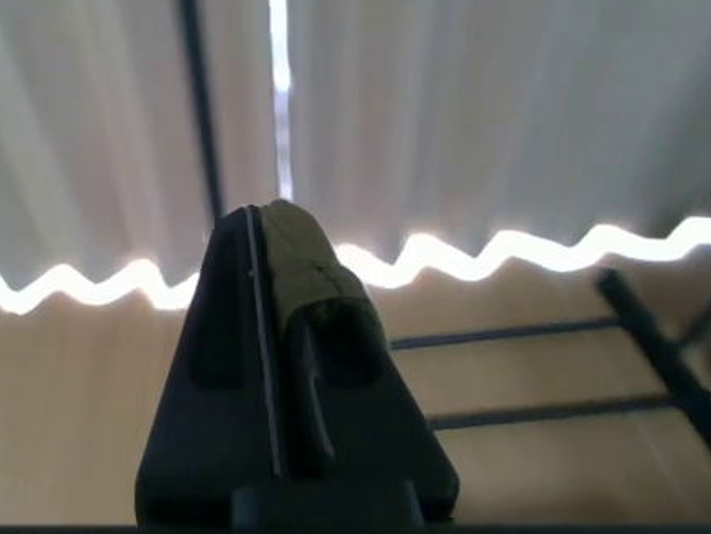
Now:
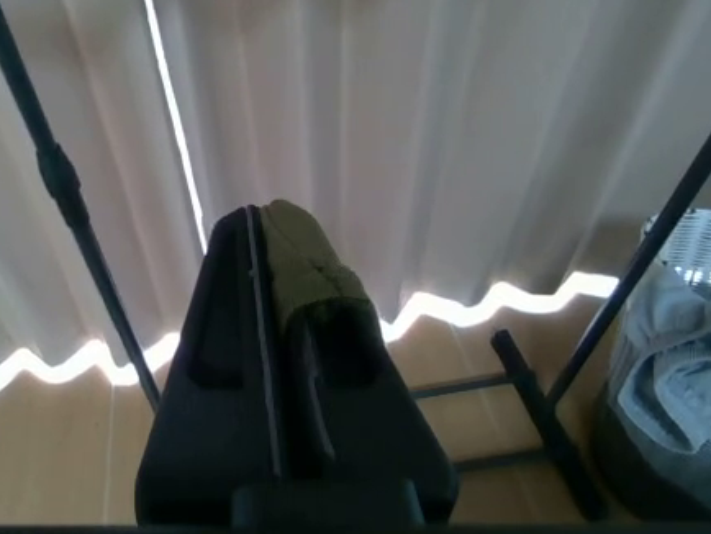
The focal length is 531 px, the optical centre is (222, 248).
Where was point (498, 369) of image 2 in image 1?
[607, 312]
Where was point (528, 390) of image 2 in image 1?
[645, 335]
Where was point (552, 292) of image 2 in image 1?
[667, 236]
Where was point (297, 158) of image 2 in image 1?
[409, 23]
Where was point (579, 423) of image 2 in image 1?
[710, 370]
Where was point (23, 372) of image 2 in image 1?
[57, 293]
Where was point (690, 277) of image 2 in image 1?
out of view
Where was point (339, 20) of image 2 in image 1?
out of view
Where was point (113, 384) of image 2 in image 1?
[158, 308]
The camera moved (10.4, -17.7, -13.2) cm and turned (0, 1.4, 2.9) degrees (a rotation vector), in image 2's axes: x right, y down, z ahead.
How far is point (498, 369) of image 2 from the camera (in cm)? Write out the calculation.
In image 1: (607, 312)
Lens distortion: small
Corrected for the turn = (607, 312) rotated by (0, -1.4, -2.9) degrees = (590, 292)
Parallax in x = 590 − 498 = 92 px
Pixels from centre = 590 − 222 = 368 px
Depth = (focal length × move right − pixels from centre × move ahead) ÷ parallax = (531 × 10.4 − 368 × (-13.2)) ÷ 92 = (5522.4 − (-4857.6)) ÷ 92 = 10380 ÷ 92 = 112.8 cm
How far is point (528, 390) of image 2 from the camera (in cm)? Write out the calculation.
In image 1: (645, 335)
Lens distortion: too large to triangulate
Estimated depth ≈ 107.3 cm
